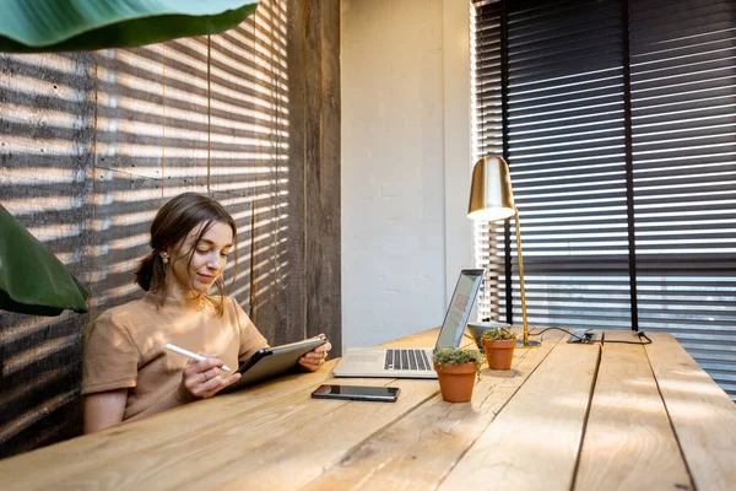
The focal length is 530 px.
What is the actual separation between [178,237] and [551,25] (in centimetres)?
240

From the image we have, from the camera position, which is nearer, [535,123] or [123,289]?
[123,289]

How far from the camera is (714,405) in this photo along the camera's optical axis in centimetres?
102

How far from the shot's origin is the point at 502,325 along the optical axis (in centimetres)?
184

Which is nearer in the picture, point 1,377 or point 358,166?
point 1,377

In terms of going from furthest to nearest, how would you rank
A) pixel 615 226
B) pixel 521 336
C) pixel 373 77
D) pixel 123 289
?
pixel 373 77 → pixel 615 226 → pixel 521 336 → pixel 123 289

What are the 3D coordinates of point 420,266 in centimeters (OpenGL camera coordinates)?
(31, -13, -309)

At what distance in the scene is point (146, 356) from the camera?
4.41 feet

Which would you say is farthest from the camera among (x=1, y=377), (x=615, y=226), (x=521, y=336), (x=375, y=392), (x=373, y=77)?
(x=373, y=77)

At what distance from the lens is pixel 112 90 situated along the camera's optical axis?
172cm

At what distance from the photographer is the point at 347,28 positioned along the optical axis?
10.9 feet

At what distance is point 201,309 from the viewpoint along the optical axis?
61.2 inches

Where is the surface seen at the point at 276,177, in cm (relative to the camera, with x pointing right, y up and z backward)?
(-46, 35, -267)

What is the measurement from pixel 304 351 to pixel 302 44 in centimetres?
209

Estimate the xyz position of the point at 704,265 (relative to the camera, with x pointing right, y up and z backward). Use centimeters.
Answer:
(165, -10, -259)

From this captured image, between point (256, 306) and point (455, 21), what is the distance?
76.3 inches

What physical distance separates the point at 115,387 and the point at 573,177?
2.43 meters

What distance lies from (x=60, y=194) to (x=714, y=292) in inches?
111

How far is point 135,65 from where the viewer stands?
1.82 m

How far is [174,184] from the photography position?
1.99 m

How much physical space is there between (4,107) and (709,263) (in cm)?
292

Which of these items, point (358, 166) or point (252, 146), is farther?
point (358, 166)

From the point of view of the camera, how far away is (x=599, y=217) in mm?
2775
